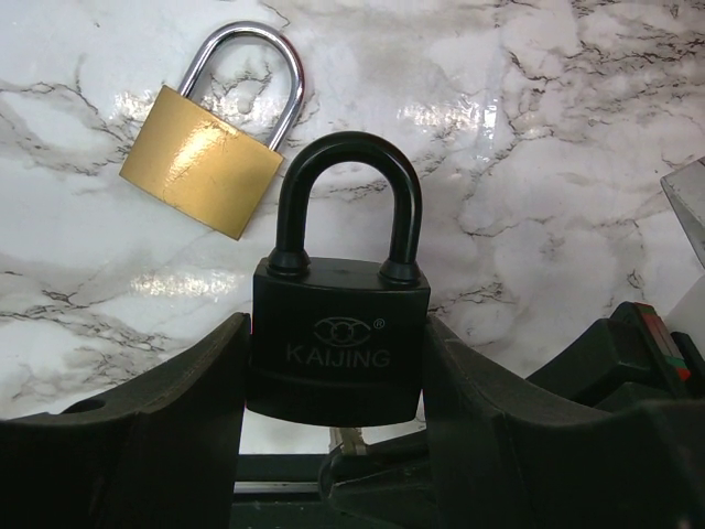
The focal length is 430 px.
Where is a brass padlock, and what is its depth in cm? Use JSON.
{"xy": [204, 160], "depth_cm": 21.1}
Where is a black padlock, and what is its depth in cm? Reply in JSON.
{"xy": [336, 331], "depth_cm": 12.5}
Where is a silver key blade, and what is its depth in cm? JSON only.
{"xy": [350, 441], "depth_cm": 17.1}
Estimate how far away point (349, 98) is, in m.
0.23
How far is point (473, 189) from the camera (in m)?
0.24
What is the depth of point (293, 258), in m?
0.13
